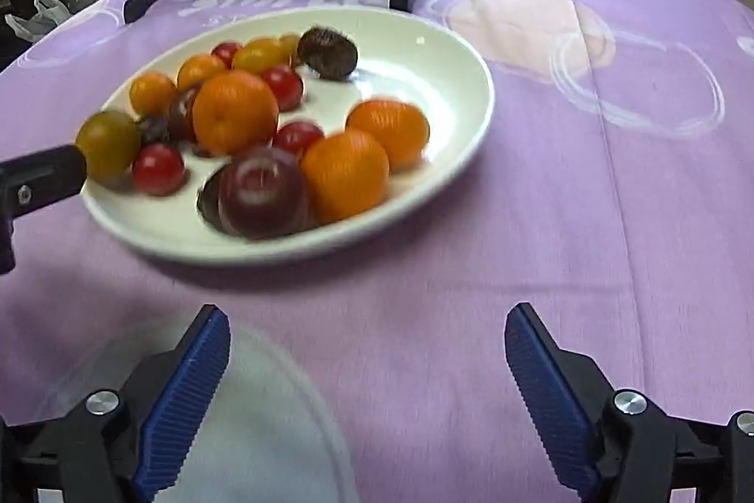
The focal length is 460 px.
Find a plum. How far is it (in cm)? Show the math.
Position in the image: (263, 200)
Endpoints: (254, 148), (265, 240)
Span in the image = √((265 - 254)² + (240 - 148)²) = 93 px
True span ≈ 3.5 cm
Depth = focal length · true span / span in the image = 460 · 3.5 / 93 = 17.3 cm
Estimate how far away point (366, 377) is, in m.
0.171
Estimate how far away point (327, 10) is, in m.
0.351
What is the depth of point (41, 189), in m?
0.117
